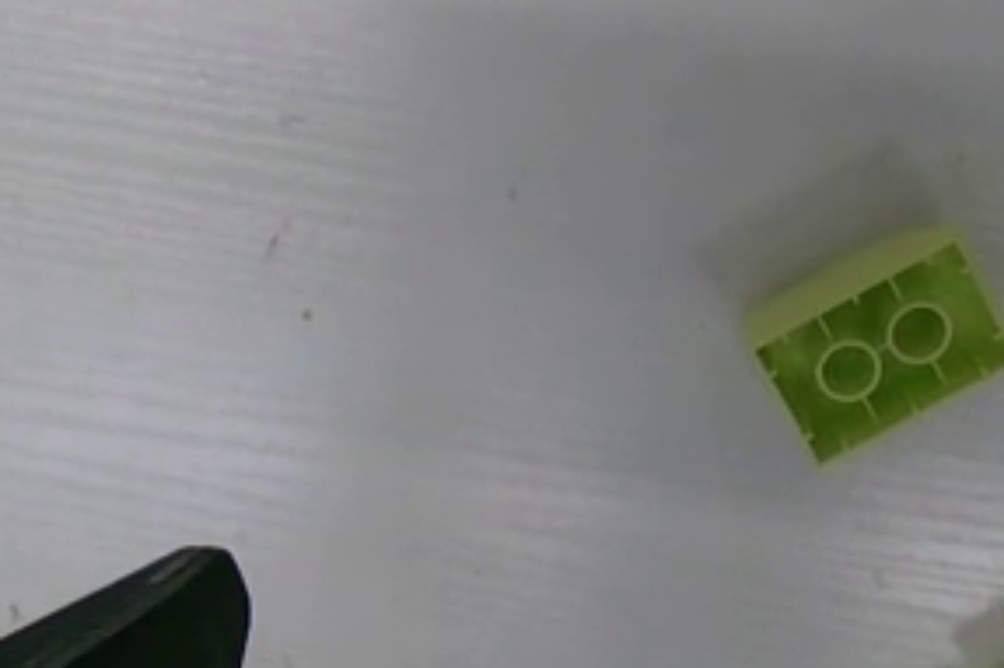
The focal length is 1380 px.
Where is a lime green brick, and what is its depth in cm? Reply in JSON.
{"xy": [883, 334], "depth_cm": 27.7}
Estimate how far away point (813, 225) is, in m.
0.29
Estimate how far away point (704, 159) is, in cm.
28.1
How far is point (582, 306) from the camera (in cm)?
29.2
